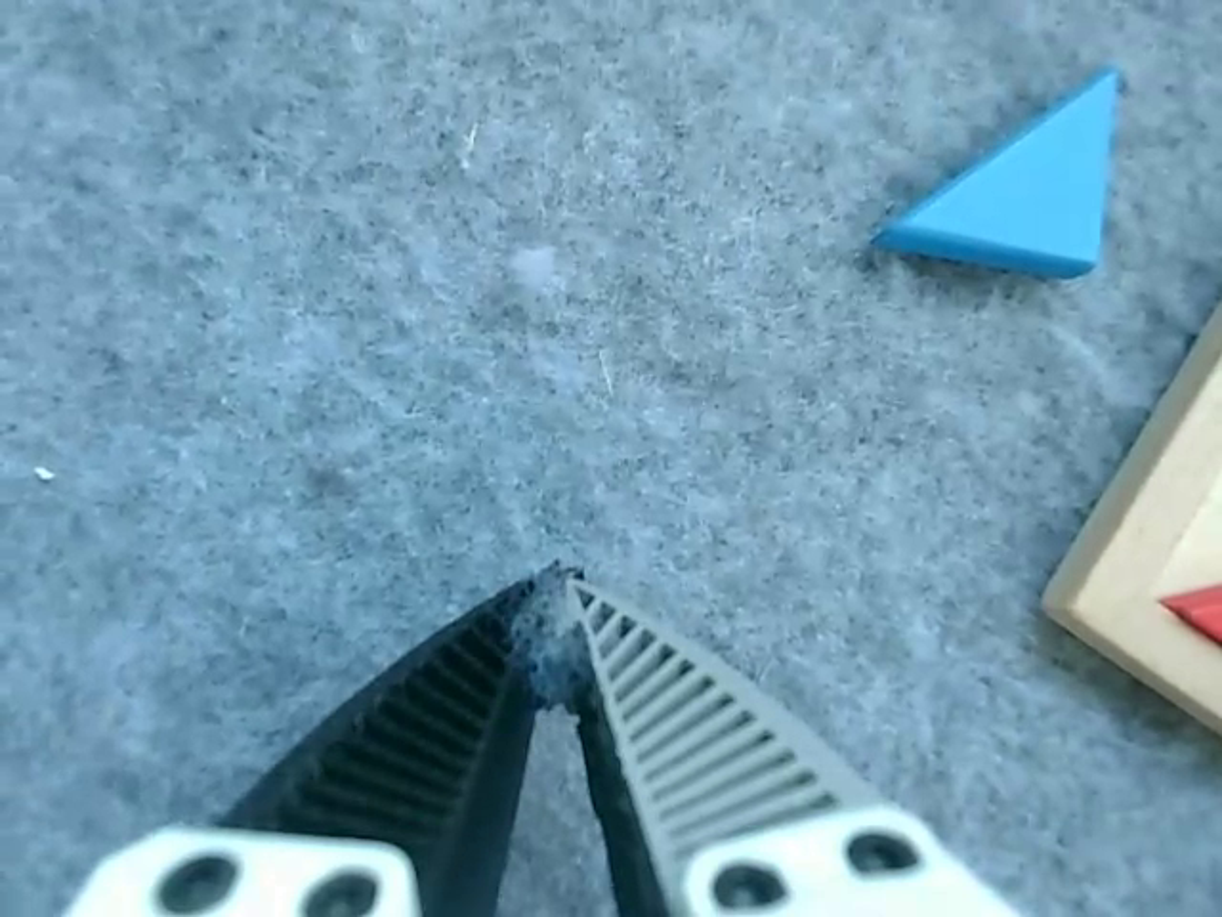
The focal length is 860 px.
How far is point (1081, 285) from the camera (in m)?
0.141
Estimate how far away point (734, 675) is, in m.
0.102
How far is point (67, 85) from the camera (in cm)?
13.2
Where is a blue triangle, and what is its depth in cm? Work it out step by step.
Position in the image: (1024, 211)
Opposite edges: (993, 154), (1079, 273)
Apparent size = sqrt((1079 - 993)^2 + (273 - 154)^2) = 147 px
True size ≈ 2.3 cm
Distance = focal length * true size / apparent size = 860 * 2.3 / 147 = 13.5 cm
